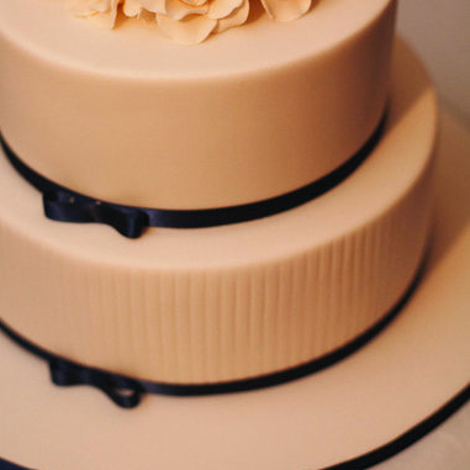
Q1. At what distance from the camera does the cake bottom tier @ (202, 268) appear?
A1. Looks like 61.0 cm.

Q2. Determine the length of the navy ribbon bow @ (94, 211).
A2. 5.2 cm end to end.

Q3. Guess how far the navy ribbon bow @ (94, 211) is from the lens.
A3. It's roughly 63.0 cm from the lens.

